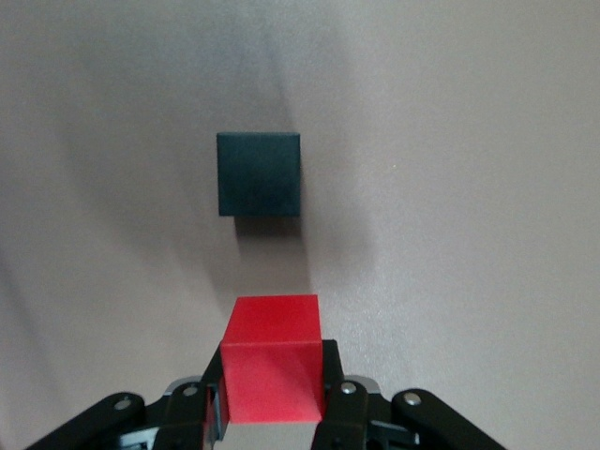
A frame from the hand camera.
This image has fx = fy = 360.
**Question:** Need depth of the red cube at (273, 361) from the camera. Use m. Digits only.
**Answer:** 0.123

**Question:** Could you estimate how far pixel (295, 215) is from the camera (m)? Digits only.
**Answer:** 0.153

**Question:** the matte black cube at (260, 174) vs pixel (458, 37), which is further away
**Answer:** pixel (458, 37)

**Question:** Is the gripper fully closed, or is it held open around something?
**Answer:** Held open around something

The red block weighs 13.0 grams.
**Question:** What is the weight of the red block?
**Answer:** 13.0 grams

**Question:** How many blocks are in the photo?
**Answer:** Two blocks

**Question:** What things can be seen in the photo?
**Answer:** A red block, a dark teal block, a black gripper and a plain grey surface.

